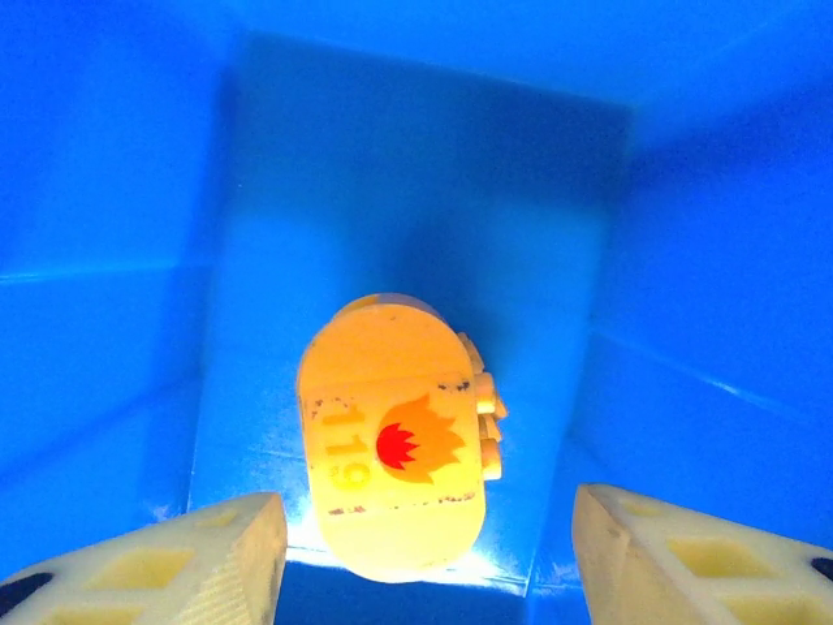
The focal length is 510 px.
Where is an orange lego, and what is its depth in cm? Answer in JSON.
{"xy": [404, 406], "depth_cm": 10.7}
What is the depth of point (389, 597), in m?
0.183
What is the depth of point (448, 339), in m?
0.106
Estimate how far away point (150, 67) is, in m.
0.115
